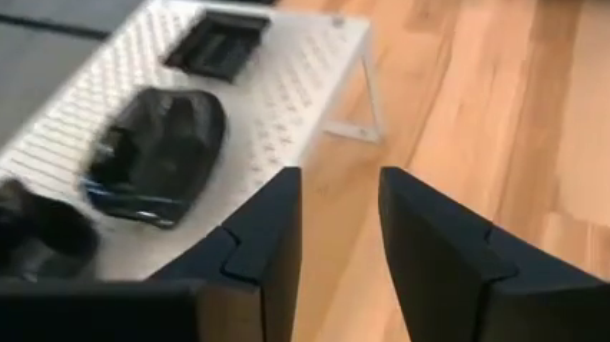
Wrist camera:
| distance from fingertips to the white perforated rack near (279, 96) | 20.1 centimetres |
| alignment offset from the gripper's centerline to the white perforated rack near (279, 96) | left 2.5 centimetres and down 4.1 centimetres |
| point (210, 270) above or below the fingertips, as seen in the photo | below |
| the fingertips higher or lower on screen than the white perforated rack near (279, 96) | lower |
